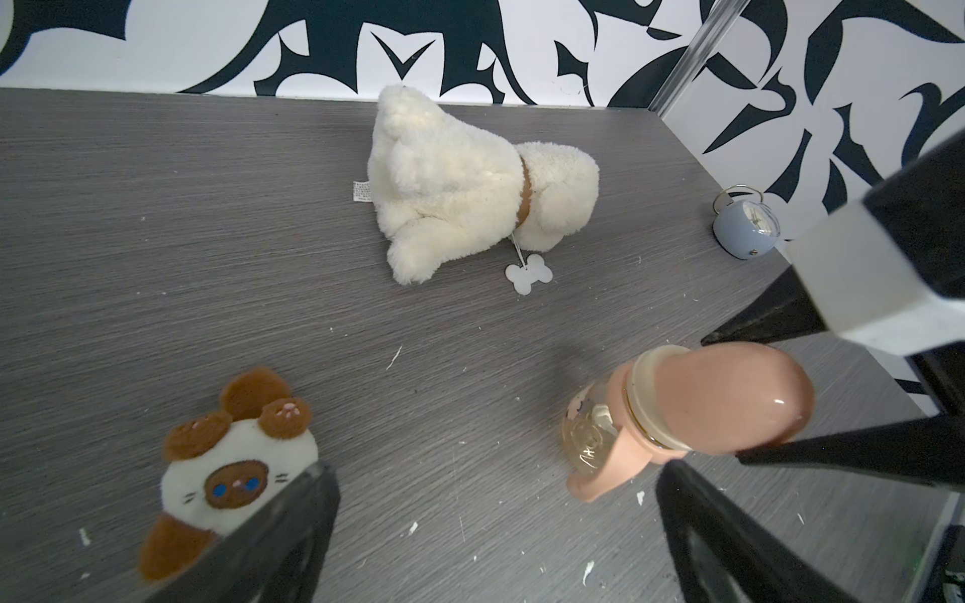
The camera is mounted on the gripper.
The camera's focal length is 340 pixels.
Give me the side offset to the amber bottle @ (582, 433), measured from the fingertips. (in m) Number only. Use signs: + is right.
+0.068

What is the projected distance from the fingertips to the amber bottle @ (582, 433) along the approach direction? (in m) Number only.
0.118

